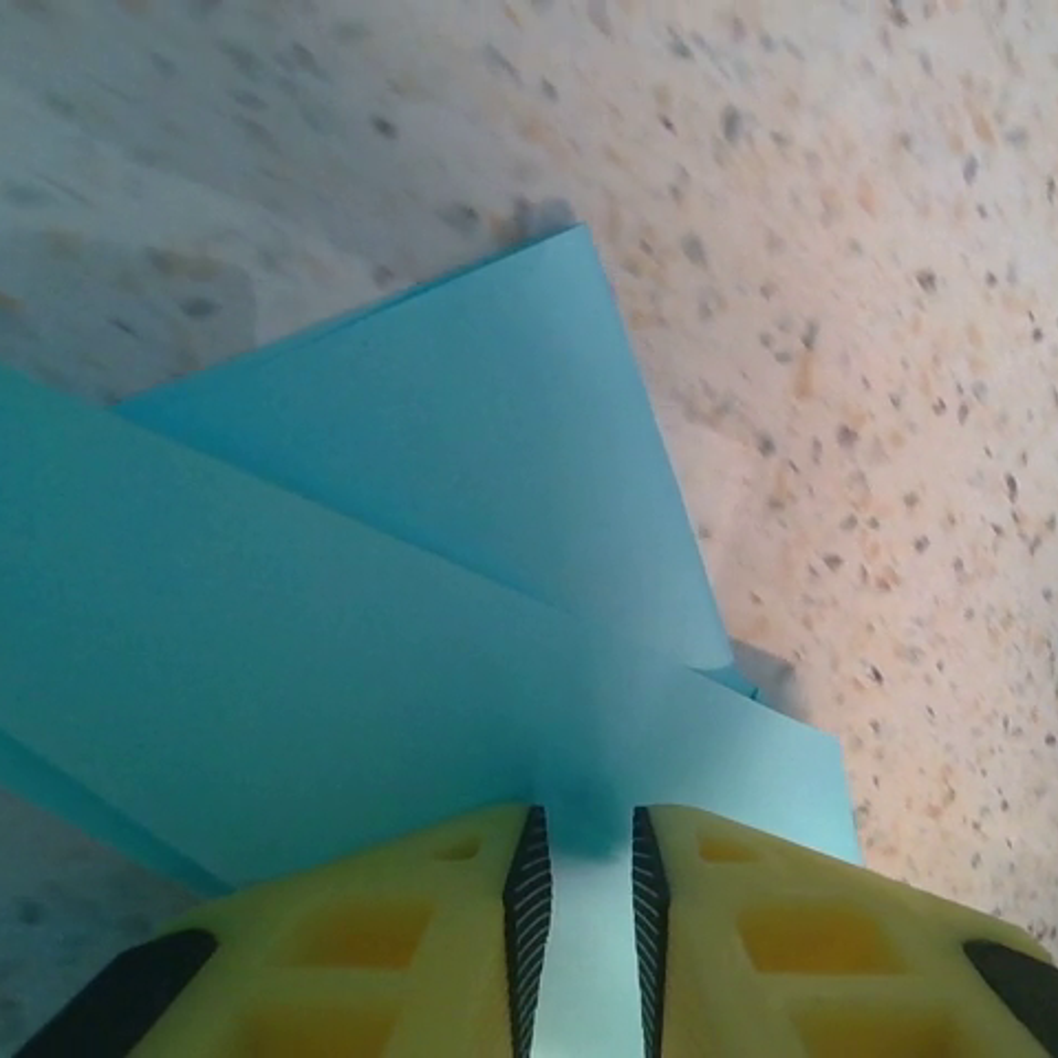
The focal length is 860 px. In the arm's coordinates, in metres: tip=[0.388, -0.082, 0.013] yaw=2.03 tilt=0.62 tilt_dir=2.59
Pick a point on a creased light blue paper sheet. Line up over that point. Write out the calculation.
Creased light blue paper sheet: pixel (470, 417)
Spot straight below the gripper: (576, 834)
Error right in the picture ≈ -0.012 m
Error up in the picture ≈ 0.046 m
Picture right, in the arm's axes = (cos(yaw), sin(yaw)) = (cos(2.03), sin(2.03)) = (-0.443, 0.896)
Picture up, in the arm's axes = (-sin(yaw), cos(yaw)) = (-0.896, -0.443)
Move = error right × picture right + error up × picture up = -0.012 × (-0.443, 0.896) + 0.046 × (-0.896, -0.443) = (-0.036, -0.031) m
Target = tip + move = (0.388, -0.082) + (-0.036, -0.031) = (0.352, -0.113) m
Distance to move = √((-0.036)² + (-0.031)²) = 0.048 m
Lined up before moving (within 0.02 m)? 0.048 ≥ 0.02, so no
